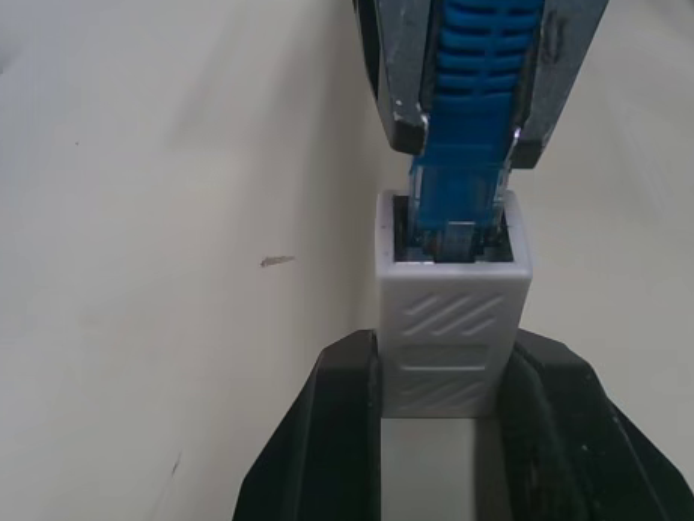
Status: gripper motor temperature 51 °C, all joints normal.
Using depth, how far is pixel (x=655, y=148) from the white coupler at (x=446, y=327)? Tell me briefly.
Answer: Best guess: 108 millimetres.
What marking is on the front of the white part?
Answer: raised diagonal ridges
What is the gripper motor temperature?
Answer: 51 °C
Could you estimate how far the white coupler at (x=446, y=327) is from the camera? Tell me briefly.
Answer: Around 80 millimetres.
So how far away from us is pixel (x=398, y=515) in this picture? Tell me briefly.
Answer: Somewhere near 88 millimetres.
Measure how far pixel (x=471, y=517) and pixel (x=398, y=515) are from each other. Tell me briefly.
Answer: It comes to 11 millimetres.
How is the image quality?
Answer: The image is somewhat soft and grainy, with dull, uneven lighting.
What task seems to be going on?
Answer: inserting a blue connector into a socket
